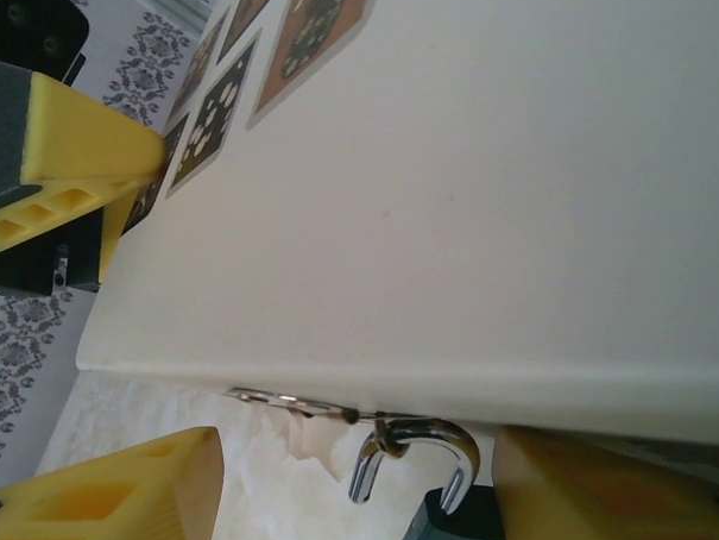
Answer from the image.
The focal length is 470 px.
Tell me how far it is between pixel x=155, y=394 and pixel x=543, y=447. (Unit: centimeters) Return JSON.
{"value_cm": 31.1}

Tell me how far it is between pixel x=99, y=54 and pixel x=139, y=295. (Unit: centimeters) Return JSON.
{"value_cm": 68.5}

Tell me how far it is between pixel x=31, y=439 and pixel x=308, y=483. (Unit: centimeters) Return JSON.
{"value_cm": 61.2}

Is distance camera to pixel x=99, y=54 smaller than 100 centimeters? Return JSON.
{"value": true}

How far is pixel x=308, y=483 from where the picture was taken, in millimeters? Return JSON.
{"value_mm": 168}

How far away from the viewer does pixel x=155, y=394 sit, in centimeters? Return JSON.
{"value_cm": 32.9}

